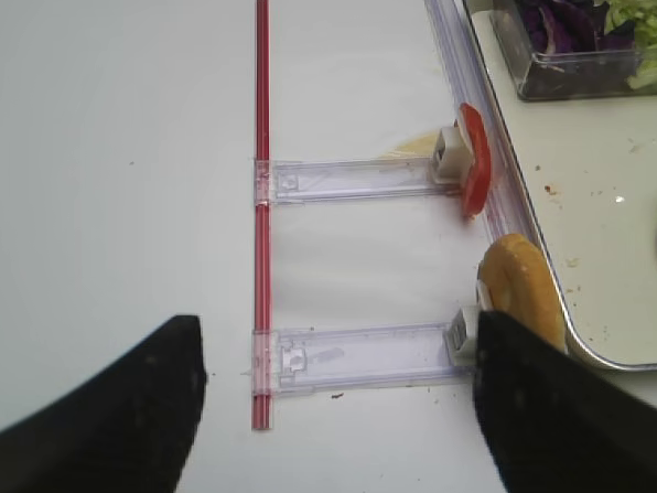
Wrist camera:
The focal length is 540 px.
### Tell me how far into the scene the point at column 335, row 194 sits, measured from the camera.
39.7cm.

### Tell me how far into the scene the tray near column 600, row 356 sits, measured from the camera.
31.1cm.

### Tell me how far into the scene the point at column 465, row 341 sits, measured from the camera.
11.3cm.

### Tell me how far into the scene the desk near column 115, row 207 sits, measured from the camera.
39.3cm.

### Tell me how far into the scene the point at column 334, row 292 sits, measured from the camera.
35.6cm.

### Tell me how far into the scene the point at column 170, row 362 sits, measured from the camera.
9.5cm.

